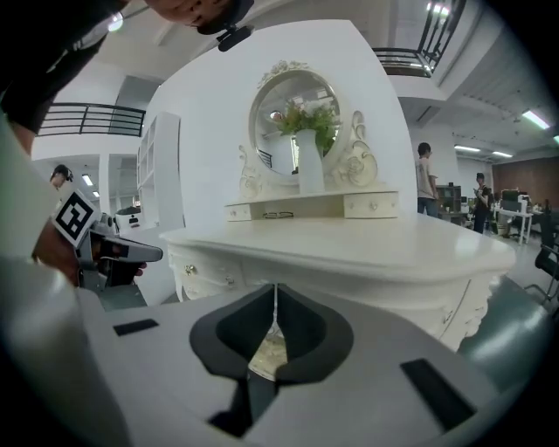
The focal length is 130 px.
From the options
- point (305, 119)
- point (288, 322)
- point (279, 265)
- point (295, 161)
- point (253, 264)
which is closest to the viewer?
point (288, 322)

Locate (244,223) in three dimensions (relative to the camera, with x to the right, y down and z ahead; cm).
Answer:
(-12.5, 0.7, 49.3)

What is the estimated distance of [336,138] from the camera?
1.413ft

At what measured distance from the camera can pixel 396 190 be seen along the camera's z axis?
0.959 feet

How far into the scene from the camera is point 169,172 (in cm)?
96.7

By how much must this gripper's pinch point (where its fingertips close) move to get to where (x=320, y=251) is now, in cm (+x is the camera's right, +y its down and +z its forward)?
(6.6, -1.3, 6.5)

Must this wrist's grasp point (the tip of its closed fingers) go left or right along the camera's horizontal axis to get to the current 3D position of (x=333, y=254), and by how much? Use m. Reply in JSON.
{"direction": "right", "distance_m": 0.078}

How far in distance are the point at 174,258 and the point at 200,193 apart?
0.66 metres

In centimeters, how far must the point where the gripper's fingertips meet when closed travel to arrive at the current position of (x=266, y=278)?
11.2

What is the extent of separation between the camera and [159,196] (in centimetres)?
91.3

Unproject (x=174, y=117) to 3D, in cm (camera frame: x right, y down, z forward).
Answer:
(-103.9, -105.3, 90.0)

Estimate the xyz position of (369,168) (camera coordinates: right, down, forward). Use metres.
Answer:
(0.333, -0.198, 0.405)

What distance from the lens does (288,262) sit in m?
0.17

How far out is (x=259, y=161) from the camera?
61.4 centimetres

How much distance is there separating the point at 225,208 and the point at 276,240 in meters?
0.46

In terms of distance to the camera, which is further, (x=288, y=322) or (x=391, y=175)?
(x=391, y=175)

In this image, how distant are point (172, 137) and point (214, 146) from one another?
2.273 ft

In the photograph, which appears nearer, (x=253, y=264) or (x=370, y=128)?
(x=253, y=264)

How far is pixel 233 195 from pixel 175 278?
0.53 metres

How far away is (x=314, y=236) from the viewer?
249 millimetres

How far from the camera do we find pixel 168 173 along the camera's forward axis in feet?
3.13

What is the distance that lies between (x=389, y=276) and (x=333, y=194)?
32.1 cm

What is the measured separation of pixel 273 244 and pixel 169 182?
50.98 inches

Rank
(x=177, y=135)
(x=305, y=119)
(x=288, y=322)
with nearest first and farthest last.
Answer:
(x=288, y=322), (x=305, y=119), (x=177, y=135)

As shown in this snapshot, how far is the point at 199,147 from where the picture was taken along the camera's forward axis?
83.6 centimetres

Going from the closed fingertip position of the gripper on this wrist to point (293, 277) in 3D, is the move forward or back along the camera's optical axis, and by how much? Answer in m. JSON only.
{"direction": "forward", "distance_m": 0.069}
